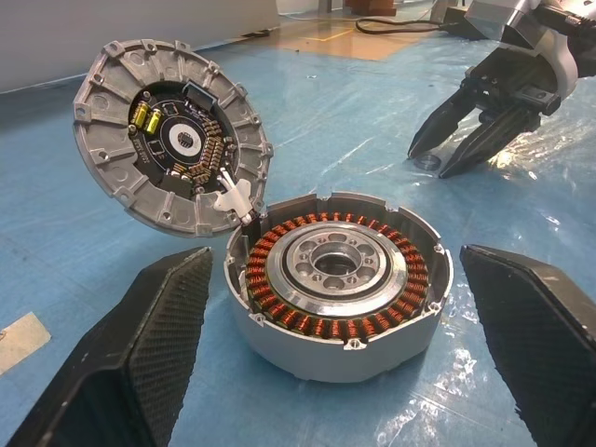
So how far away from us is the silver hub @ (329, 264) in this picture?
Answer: around 6.2 in
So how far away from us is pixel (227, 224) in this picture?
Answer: around 6.3 in
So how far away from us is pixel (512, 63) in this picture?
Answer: around 10.0 in
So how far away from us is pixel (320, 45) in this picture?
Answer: around 26.6 in
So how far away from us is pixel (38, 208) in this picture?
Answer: around 9.8 in
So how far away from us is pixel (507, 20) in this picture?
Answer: around 8.5 in
